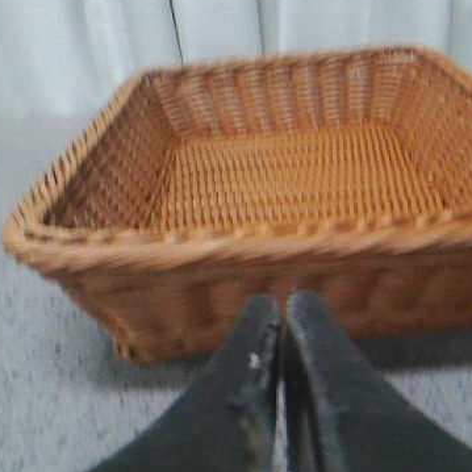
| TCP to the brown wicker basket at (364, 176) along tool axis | 299 millimetres. |
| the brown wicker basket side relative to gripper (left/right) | Right. |
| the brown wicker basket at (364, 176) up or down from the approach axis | Down. |
